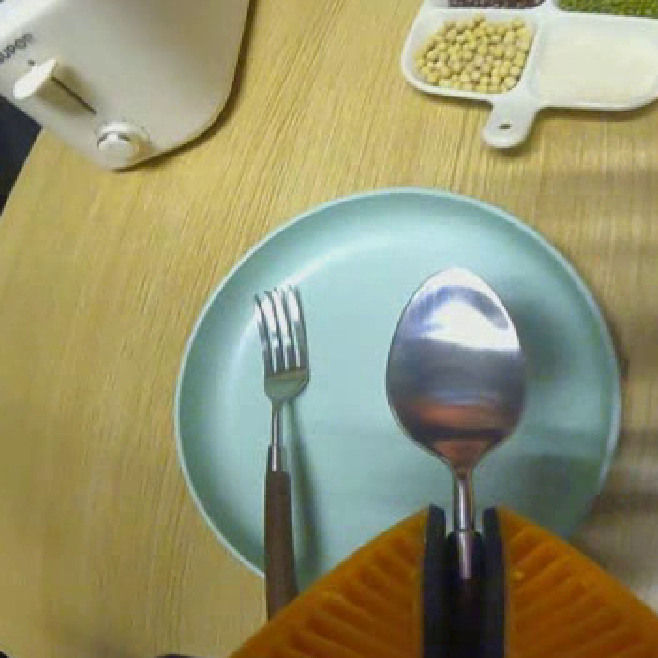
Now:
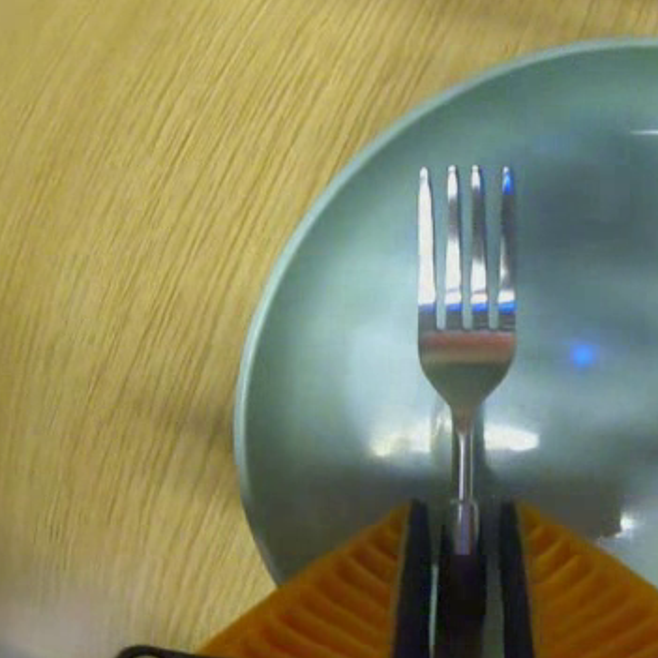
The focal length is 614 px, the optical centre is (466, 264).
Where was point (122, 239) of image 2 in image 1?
[135, 363]
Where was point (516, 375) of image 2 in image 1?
[316, 390]
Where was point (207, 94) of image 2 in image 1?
[165, 279]
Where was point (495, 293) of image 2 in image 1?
[297, 349]
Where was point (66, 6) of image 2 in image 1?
[82, 239]
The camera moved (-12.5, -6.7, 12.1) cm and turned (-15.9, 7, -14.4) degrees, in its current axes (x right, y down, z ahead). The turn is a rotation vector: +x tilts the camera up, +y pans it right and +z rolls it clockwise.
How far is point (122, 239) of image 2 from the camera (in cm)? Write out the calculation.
In image 1: (135, 363)
Lens distortion: too large to triangulate
Depth by eye ≈ 18.5 cm
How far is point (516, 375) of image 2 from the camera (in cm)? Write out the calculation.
In image 1: (316, 390)
Lens distortion: too large to triangulate
Depth by eye ≈ 15.9 cm
